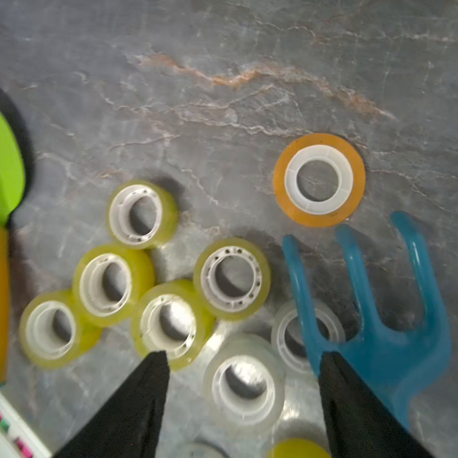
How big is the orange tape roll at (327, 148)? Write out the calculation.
Actual span ≈ 5.4 cm
Opposite edges: (273, 180), (365, 180)
Span in the image = 365 − 273 = 92 px
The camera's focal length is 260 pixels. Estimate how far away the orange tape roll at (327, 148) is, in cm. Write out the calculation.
Depth = focal length × actual span ÷ span in the image = 260 × 5.4 ÷ 92 = 15.3 cm
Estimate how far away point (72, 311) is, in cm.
16.6
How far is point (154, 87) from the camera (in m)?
0.184
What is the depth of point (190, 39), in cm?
18.2
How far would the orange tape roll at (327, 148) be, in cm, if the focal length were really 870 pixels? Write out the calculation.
Depth = focal length × actual span ÷ span in the image = 870 × 5.4 ÷ 92 = 51.1 cm
